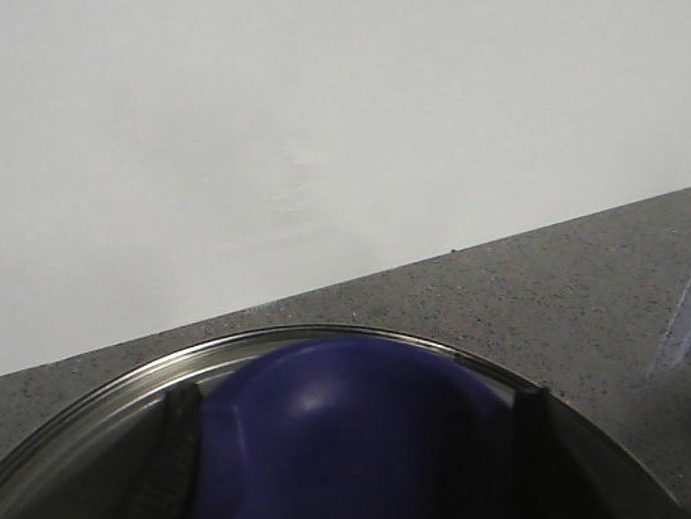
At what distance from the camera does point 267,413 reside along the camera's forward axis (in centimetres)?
11.3

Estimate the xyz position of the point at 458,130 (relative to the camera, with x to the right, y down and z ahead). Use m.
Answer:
(0.077, -0.088, 0.437)

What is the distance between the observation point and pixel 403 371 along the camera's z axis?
0.121m

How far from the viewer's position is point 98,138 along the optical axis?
0.325 meters

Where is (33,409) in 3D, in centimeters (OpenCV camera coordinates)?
(-16.4, 7.9, 34.8)

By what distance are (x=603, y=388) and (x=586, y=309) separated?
0.249 feet

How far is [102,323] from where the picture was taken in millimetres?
387

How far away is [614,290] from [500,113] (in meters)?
0.158

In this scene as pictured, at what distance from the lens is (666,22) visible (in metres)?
0.478

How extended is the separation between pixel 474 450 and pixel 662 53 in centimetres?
48.3

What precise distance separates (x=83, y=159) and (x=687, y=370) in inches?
15.01

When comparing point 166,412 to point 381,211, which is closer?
point 166,412

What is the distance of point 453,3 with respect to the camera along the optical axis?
381mm

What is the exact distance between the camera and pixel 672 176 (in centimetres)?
59.9

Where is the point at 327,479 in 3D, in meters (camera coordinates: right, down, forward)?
(-0.003, 0.038, 0.112)

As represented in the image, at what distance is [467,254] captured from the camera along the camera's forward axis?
19.71 inches

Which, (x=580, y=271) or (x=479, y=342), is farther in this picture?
(x=580, y=271)

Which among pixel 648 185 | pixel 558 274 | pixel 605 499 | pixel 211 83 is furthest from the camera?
pixel 648 185

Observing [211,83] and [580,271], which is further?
[580,271]

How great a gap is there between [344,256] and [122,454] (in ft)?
1.210

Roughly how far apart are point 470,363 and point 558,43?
0.323 m

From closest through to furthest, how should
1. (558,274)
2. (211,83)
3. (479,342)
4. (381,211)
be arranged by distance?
(211,83), (479,342), (381,211), (558,274)

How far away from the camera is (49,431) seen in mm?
162
